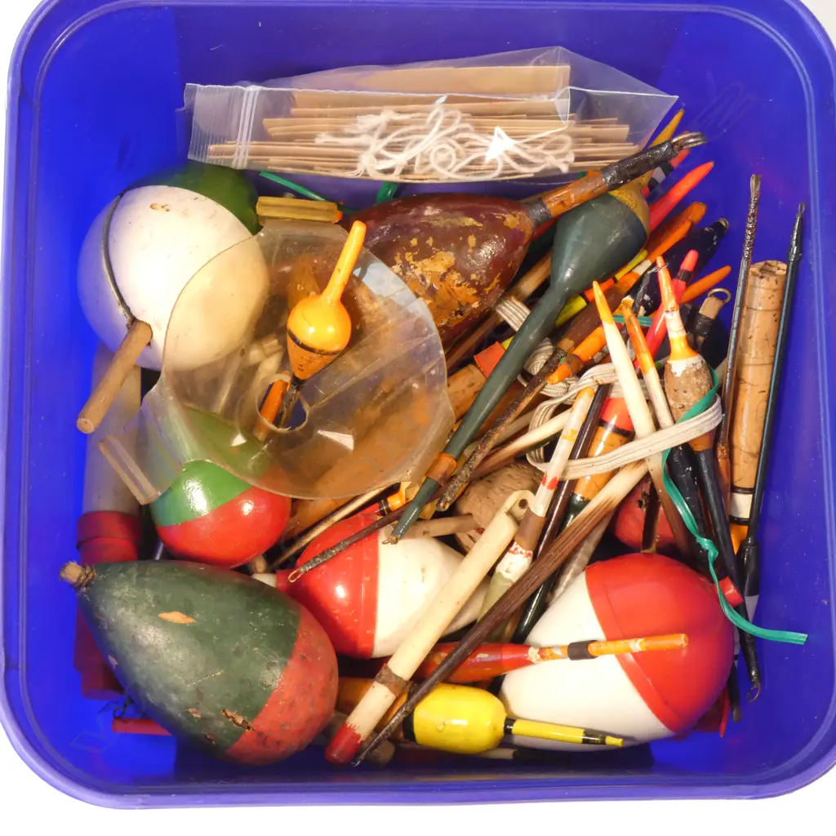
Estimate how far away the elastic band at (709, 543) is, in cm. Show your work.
Edge pixels: (714, 378), (805, 642)
True size ≈ 8.0 cm
Size in the image = √((805 - 714)² + (642 - 378)²) = 279 px
Focal length ≈ 2250 px
Distance from the camera = focal length × true size / size in the image = 2250 × 8.0 / 279 = 64.5 cm
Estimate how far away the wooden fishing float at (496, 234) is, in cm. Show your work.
Edge pixels: (440, 337), (699, 131)
True size ≈ 9.7 cm
Size in the image = √((699 - 440)² + (337 - 131)²) = 331 px
Distance from the camera = focal length × true size / size in the image = 2250 × 9.7 / 331 = 65.9 cm
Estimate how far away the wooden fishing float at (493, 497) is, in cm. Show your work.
Edge pixels: (459, 515), (528, 464)
True size ≈ 2.5 cm
Size in the image = √((528 - 459)² + (515 - 464)²) = 86 px
Distance from the camera = focal length × true size / size in the image = 2250 × 2.5 / 86 = 65.4 cm
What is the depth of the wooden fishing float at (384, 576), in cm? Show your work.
Edge pixels: (254, 576), (484, 591)
True size ≈ 6.7 cm
Size in the image = √((484 - 254)² + (591 - 576)²) = 230 px
Distance from the camera = focal length × true size / size in the image = 2250 × 6.7 / 230 = 65.5 cm
